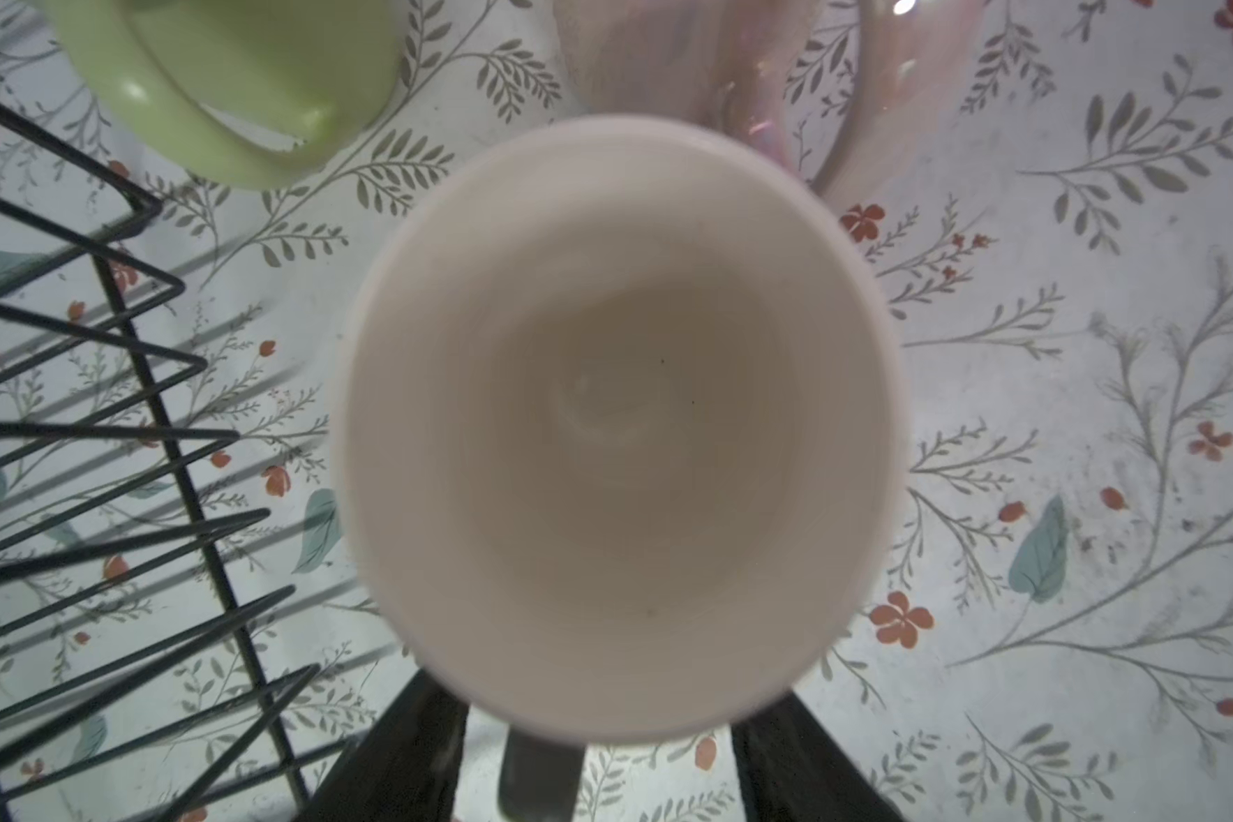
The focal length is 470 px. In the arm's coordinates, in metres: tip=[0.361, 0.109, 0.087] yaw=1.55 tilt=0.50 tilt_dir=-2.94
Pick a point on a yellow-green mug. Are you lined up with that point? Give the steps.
Yellow-green mug: at (293, 63)
Where the gripper would land: (600, 676)
Error right in the picture ≈ -0.089 m
Error up in the picture ≈ 0.139 m
Picture right, in the arm's axes = (cos(yaw), sin(yaw)) = (cos(1.55), sin(1.55)) = (0.021, 1.000)
Picture up, in the arm's axes = (-sin(yaw), cos(yaw)) = (-1.000, 0.021)
Move = error right × picture right + error up × picture up = -0.089 × (0.021, 1.000) + 0.139 × (-1.000, 0.021) = (-0.141, -0.086) m
New position = tip + move = (0.361, 0.109) + (-0.141, -0.086) = (0.220, 0.023) m
Length of the move = √((-0.141)² + (-0.086)²) = 0.165 m
Lined up (within 0.02 m)? 0.165 ≥ 0.02, so no
